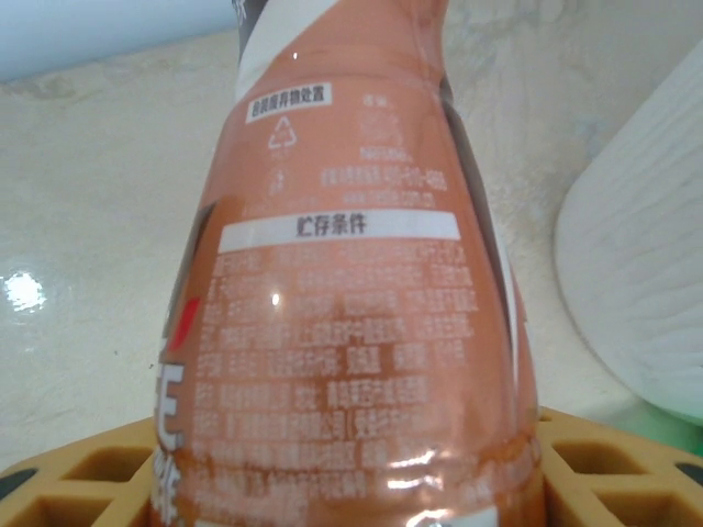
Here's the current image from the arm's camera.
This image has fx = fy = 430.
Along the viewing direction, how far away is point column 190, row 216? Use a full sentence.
Relative to the camera, point column 190, row 216 sits at a depth of 310 mm.

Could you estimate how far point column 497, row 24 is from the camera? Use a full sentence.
The estimated depth of point column 497, row 24 from the camera is 390 mm.

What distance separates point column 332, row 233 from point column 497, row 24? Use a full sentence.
The distance separating point column 332, row 233 and point column 497, row 24 is roughly 415 mm.

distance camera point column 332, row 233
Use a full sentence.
In camera coordinates, point column 332, row 233 has a depth of 62 mm.

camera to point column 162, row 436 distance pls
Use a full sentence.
The range from the camera to point column 162, row 436 is 62 mm.

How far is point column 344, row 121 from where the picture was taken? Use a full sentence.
The scene depth at point column 344, row 121 is 69 mm.

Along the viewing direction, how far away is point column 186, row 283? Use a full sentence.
Relative to the camera, point column 186, row 283 sits at a depth of 68 mm.

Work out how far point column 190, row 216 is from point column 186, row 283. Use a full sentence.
Measured in 3D, the distance from point column 190, row 216 to point column 186, row 283 is 260 mm.

